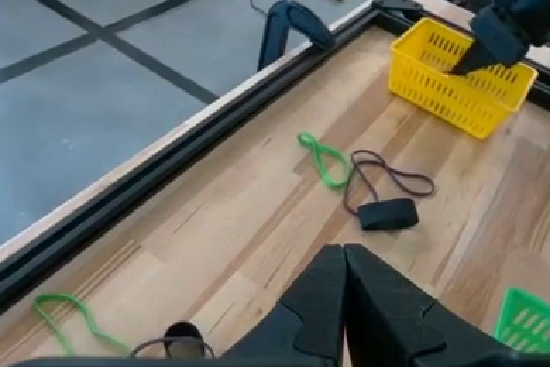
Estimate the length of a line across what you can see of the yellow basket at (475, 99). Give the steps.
Physical span ≈ 16.3 cm
Edge pixels: (393, 47), (517, 109)
Span in pixels = √((517 - 393)² + (109 - 47)²) = 139 px
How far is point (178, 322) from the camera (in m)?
0.287
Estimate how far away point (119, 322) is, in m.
0.302
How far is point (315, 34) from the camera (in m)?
0.546
